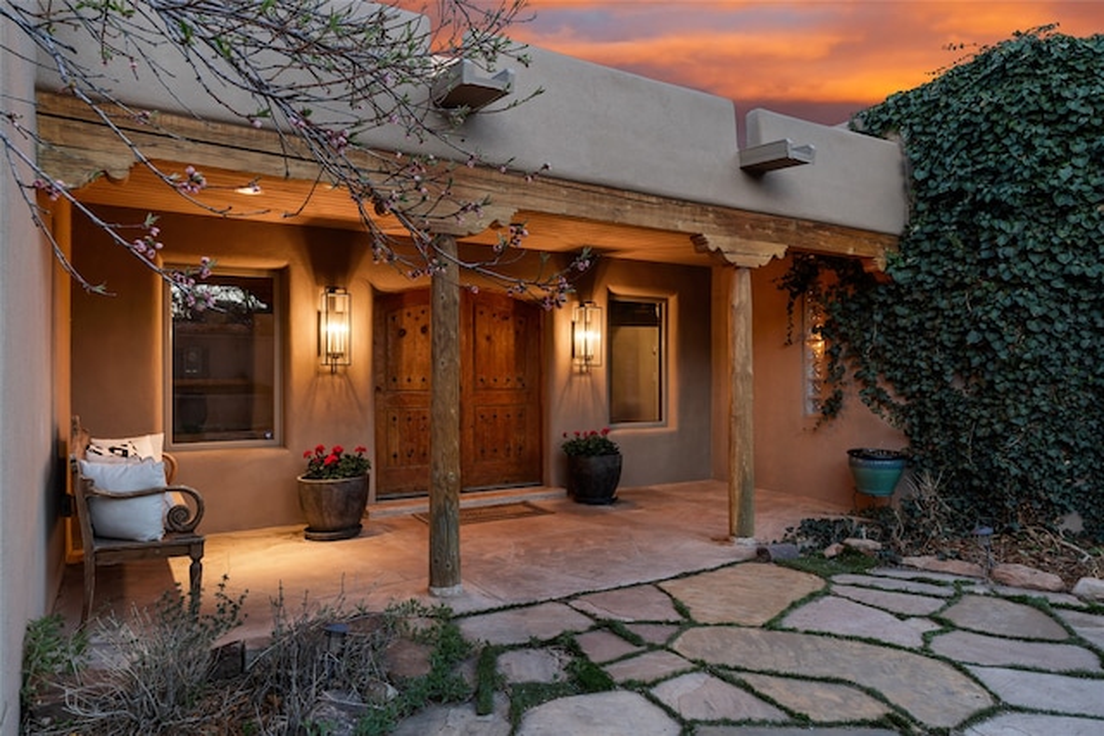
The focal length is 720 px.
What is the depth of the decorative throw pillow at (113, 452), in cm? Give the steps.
Opposite edges: (85, 450), (138, 452)
Physical size ≈ 33.5 cm
Size in the image = sqrt((138 - 85)^2 + (452 - 450)^2) = 53 px
Distance = focal length * physical size / size in the image = 720 * 33.5 / 53 = 455.1 cm
